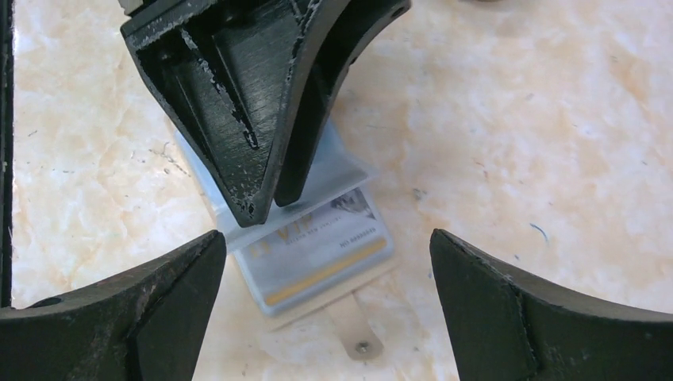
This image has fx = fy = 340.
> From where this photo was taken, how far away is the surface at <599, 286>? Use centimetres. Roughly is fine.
26 cm
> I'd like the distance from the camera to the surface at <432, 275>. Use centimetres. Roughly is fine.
25 cm
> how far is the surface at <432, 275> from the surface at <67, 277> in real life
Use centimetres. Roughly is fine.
24 cm
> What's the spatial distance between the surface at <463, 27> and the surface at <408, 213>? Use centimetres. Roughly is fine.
15 cm
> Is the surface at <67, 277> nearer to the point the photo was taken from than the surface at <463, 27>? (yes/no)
yes
